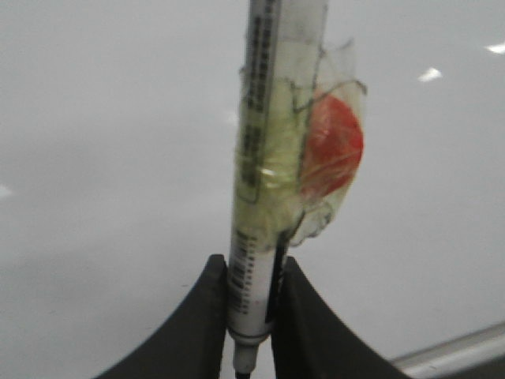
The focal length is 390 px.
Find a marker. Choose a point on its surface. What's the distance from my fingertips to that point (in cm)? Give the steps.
Where the fingertips would meet: at (251, 284), depth: about 11.6 cm
Marker: at (285, 29), depth: about 6.9 cm
Forward = object depth - fingertip depth = 6.9 - 11.6 = -4.7 cm
Right of the fingertips: about 0.6 cm
Down from the fingertips: about -5.8 cm
Total distance = sqrt(forward^2 + right^2 + down^2) = sqrt((-4.7)^2 + 0.6^2 + (-5.8)^2) = 7.5 cm
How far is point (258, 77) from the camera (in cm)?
7.3
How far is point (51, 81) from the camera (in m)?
0.199
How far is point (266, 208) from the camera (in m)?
0.084
